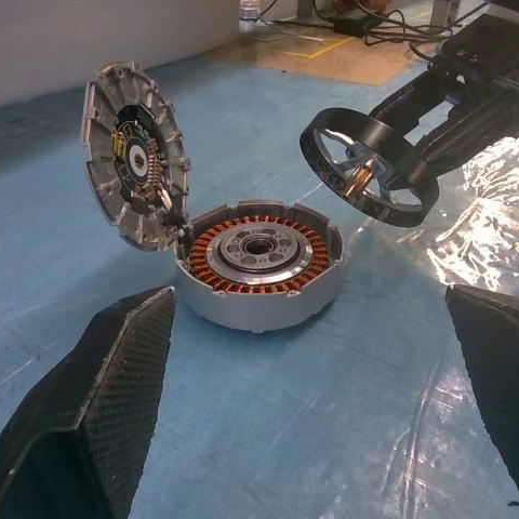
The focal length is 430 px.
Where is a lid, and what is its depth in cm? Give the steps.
Location: (138, 164)
Edge pixels: (108, 65), (162, 249)
Apparent span = sqrt((162 - 108)**2 + (249 - 65)**2) = 192 px
Physical span ~ 8.9 cm
Distance = focal length * physical span / apparent span = 430 * 8.9 / 192 = 19.9 cm
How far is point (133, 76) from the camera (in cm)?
20.6
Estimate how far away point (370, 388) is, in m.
0.191
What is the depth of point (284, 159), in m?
0.394
